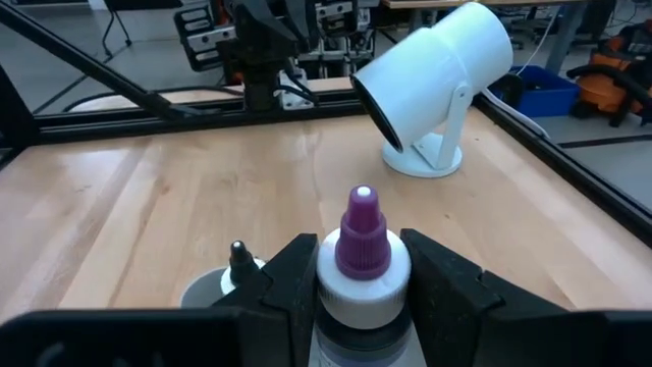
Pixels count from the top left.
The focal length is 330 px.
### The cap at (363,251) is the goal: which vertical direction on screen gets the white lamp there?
down

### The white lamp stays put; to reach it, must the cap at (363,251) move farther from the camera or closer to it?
farther

